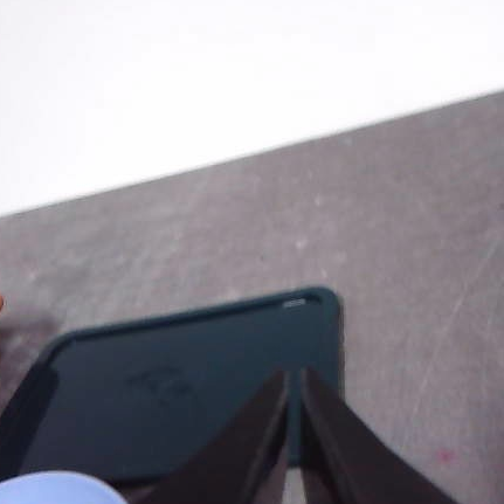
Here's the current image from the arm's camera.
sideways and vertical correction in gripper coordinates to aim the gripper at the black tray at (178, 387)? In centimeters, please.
Left: 8.4 cm, then down: 16.0 cm
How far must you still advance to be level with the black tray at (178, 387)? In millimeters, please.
Around 226 mm
